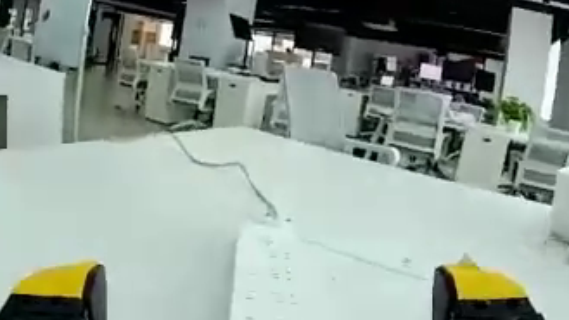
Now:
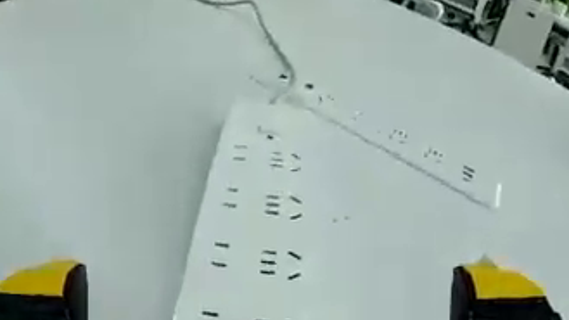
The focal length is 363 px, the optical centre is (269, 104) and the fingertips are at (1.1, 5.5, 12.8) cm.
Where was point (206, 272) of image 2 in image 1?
[243, 301]
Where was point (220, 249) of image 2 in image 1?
[250, 292]
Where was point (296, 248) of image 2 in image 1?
[293, 292]
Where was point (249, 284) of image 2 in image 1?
[269, 306]
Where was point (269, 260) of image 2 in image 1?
[278, 297]
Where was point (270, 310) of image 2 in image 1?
[284, 316]
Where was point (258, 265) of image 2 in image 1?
[273, 298]
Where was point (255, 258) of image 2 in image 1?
[270, 296]
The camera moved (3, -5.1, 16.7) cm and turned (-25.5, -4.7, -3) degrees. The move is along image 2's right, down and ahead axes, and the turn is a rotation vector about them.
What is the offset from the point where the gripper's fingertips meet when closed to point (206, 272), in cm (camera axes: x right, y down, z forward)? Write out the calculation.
In image 1: (243, 301)
Lens distortion: too large to triangulate
Estimated depth ≈ 16.8 cm
Right of the camera ≈ -3.2 cm
Down from the camera ≈ 8.5 cm
From the fingertips = (right, down, depth) - fingertips = (-3.2, 8.5, 16.8) - (1.1, 5.5, 12.8) = (-4.3, 3.0, 4.0) cm
Between the fingers? no
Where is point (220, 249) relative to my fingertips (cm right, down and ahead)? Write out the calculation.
In image 1: (250, 292)
Lens distortion: too large to triangulate
Estimated depth ≈ 18.1 cm
Right of the camera ≈ -2.6 cm
Down from the camera ≈ 7.7 cm
From the fingertips = (right, down, depth) - fingertips = (-2.6, 7.7, 18.1) - (1.1, 5.5, 12.8) = (-3.7, 2.2, 5.3) cm
Between the fingers? no
